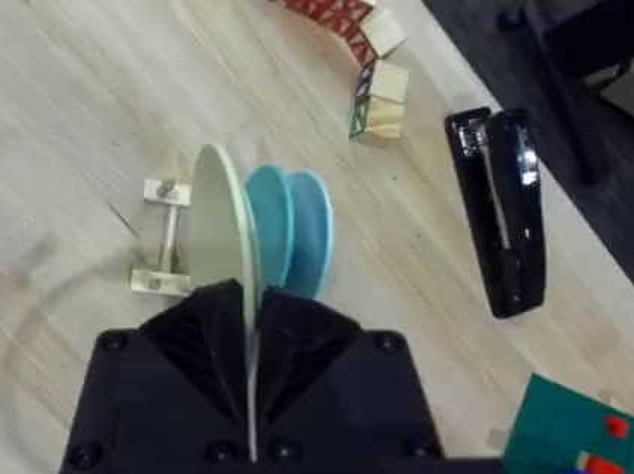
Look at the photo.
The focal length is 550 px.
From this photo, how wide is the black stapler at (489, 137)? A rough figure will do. That'd be about 6 centimetres.
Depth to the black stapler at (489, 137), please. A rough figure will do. The black stapler at (489, 137) sits about 44 centimetres away.
